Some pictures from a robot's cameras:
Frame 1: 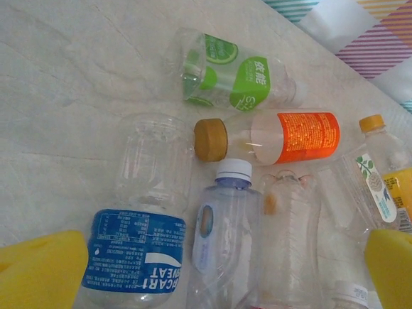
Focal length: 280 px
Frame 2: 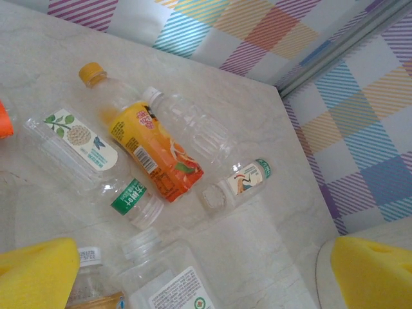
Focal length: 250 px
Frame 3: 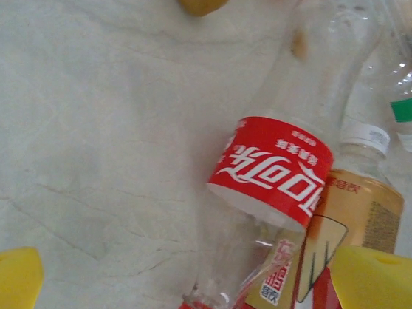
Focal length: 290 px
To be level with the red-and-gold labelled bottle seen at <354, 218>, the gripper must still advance 64 mm.
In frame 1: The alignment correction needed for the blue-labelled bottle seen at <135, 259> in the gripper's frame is 53 mm left and 63 mm down.
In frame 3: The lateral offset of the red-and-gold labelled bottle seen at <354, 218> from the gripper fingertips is 98 mm right.
